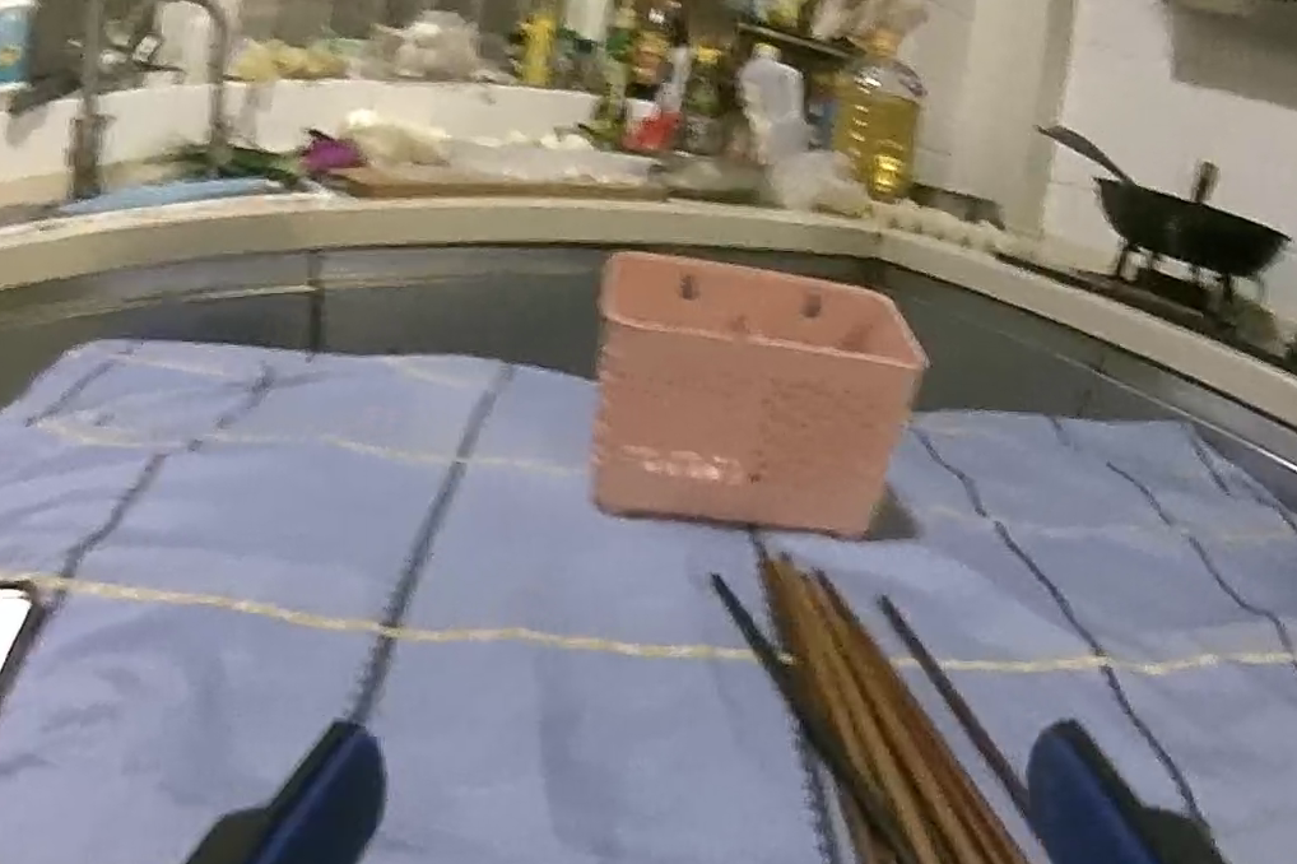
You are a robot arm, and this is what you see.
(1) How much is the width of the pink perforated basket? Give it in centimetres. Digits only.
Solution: 15.7
